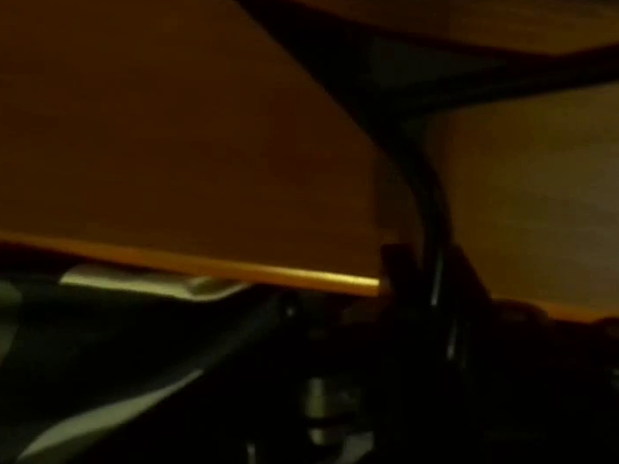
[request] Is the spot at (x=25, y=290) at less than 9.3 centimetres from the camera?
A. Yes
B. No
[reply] B
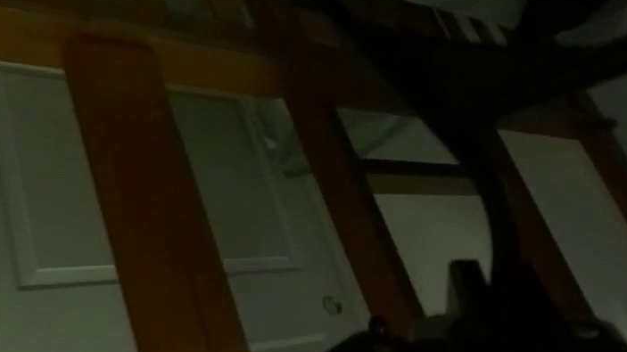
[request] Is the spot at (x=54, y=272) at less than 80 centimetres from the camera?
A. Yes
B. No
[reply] B
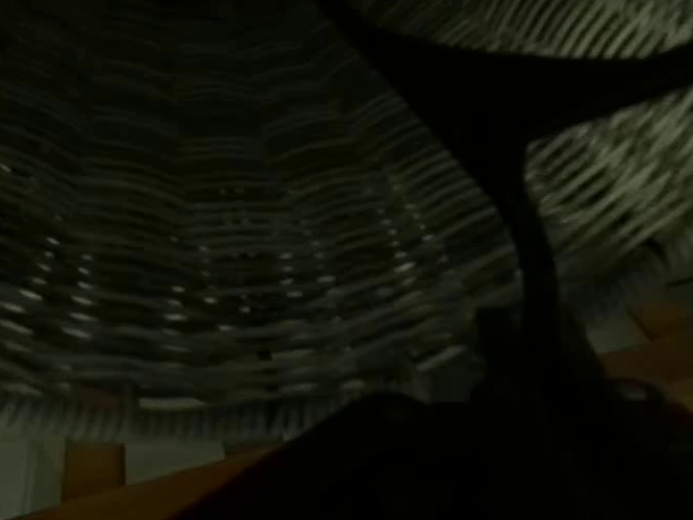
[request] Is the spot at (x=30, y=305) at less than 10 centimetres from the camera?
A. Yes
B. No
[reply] B
